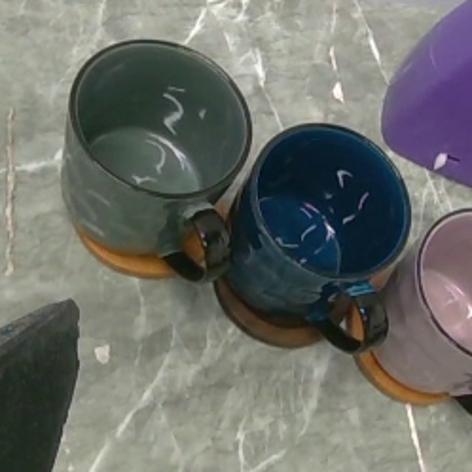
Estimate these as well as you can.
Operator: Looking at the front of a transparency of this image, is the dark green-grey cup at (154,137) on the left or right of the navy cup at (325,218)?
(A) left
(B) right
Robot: (A)
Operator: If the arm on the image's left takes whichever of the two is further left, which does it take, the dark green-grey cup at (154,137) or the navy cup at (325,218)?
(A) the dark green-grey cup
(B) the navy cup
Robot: (A)
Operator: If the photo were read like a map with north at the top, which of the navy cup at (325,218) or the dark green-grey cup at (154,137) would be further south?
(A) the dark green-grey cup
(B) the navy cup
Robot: (B)
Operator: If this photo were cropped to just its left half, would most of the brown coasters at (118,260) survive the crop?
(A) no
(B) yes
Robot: (B)
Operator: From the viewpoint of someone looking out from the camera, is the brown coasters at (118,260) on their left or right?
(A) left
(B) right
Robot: (A)
